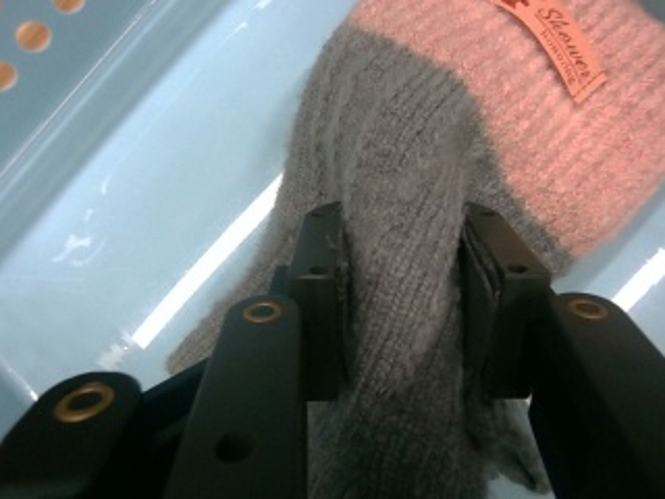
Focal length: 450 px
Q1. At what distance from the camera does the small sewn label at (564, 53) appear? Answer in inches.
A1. Approximately 4.2 inches

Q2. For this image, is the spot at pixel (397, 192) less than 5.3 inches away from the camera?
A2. Yes

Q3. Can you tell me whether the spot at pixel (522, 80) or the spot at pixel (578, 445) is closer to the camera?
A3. The spot at pixel (578, 445)

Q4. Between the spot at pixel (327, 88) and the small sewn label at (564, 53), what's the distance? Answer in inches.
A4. Approximately 2.4 inches

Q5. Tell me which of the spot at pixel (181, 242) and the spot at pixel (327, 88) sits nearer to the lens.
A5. The spot at pixel (327, 88)

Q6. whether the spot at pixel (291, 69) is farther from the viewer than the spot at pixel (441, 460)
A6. Yes

